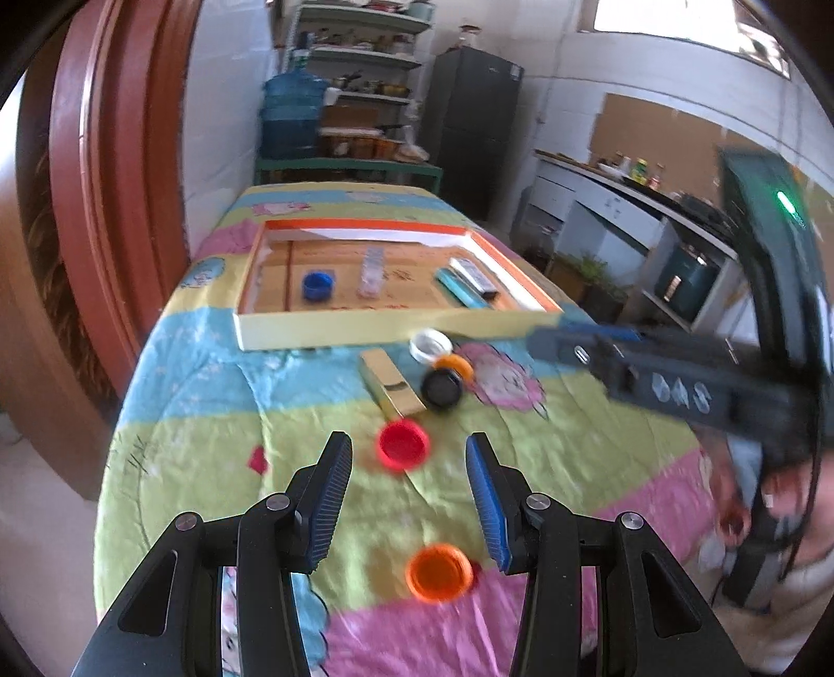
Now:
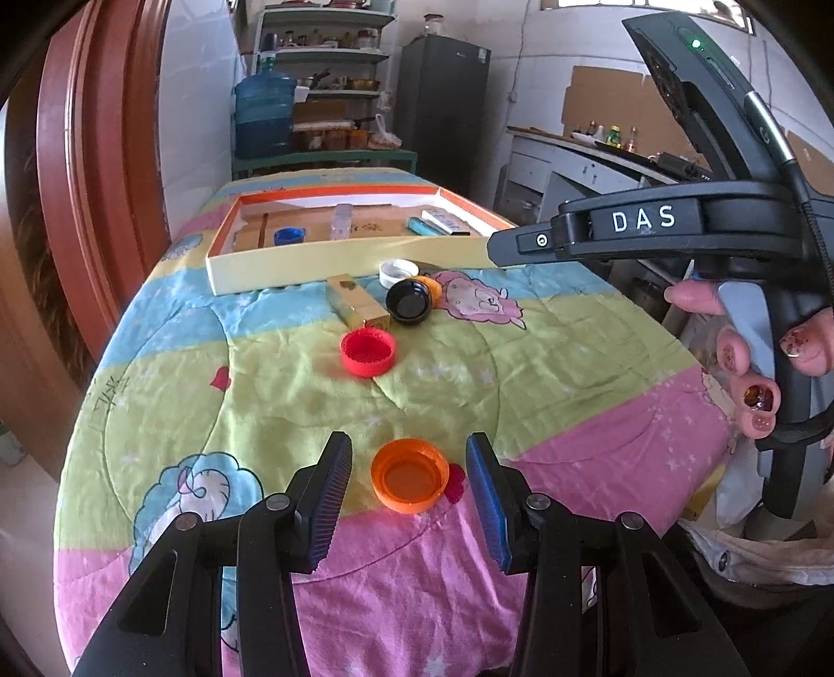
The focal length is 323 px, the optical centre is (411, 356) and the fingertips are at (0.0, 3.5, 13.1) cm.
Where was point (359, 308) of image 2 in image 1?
[393, 393]
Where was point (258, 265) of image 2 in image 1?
[290, 328]
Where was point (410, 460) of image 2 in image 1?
[439, 560]
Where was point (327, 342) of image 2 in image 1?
[361, 428]
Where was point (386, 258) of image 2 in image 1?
[419, 328]
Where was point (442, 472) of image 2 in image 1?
[464, 570]
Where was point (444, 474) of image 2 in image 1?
[466, 572]
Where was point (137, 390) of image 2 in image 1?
[170, 460]
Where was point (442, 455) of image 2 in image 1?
[465, 556]
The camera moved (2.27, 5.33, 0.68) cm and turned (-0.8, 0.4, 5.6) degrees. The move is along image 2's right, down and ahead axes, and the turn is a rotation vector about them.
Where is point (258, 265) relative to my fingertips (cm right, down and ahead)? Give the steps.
Match in image 1: (290, 328)
Lens distortion: too large to triangulate
Depth by eye ≈ 21.7 cm
Right of the camera ≈ -11.5 cm
Down from the camera ≈ -6.9 cm
From the fingertips = (right, down, depth) - fingertips = (-11.5, -6.9, 21.7) - (0.0, 3.5, 13.1) = (-11.5, -10.4, 8.6) cm
If I closed now, would that point be between the fingertips? no
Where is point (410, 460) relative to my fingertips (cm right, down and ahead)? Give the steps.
Match in image 1: (439, 560)
Lens distortion: too large to triangulate
Depth by eye ≈ 13.2 cm
Right of the camera ≈ 0.0 cm
Down from the camera ≈ 4.4 cm
From the fingertips = (right, down, depth) - fingertips = (0.0, 4.4, 13.2) - (0.0, 3.5, 13.1) = (0.0, 0.9, 0.1) cm
If I closed now, would that point be between the fingertips? yes
